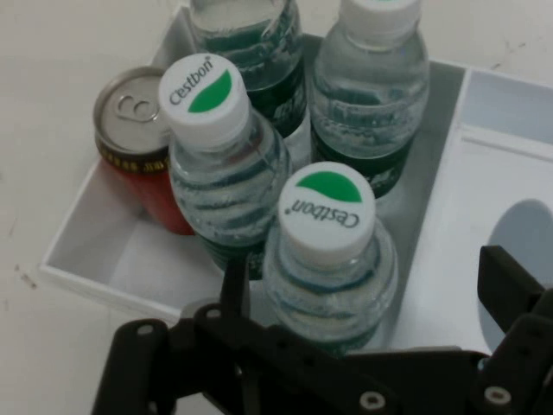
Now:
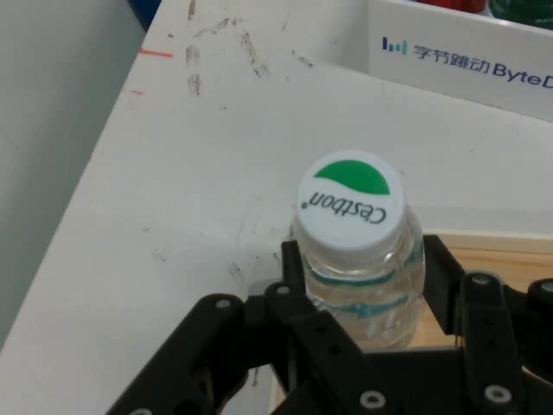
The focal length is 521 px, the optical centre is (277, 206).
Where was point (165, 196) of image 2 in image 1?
out of view
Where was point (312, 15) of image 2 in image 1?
[43, 217]
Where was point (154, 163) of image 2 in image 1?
out of view
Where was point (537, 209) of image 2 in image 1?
out of view
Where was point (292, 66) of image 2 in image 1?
[12, 286]
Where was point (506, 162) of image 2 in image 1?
out of view
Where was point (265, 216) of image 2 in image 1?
out of view
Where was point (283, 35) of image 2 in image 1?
[8, 243]
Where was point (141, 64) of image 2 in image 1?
out of view
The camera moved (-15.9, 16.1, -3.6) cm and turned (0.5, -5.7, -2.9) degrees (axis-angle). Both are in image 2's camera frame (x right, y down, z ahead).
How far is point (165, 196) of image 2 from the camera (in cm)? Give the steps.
Same point in image 1: out of view, so can't triangulate
Depth by eye ≈ 38.3 cm
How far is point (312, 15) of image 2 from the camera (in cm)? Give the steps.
Same point in image 1: (43, 217)
Lens distortion: small
Without the rotation = (43, 217) rotated by (-0.5, 5.7, 2.9) degrees = (102, 211)
Disparity in x = 102 - 312 = -210 px
Pixels from centre = 102 - 277 = -175 px
Depth = (focal length × move right - pixels from centre × move ahead) / disparity = (521 × (-15.9) - (-175) × (-3.6)) / (-210) = (-8283.9 - 630) / (-210) = -8913.9 / (-210) = 42.4 cm
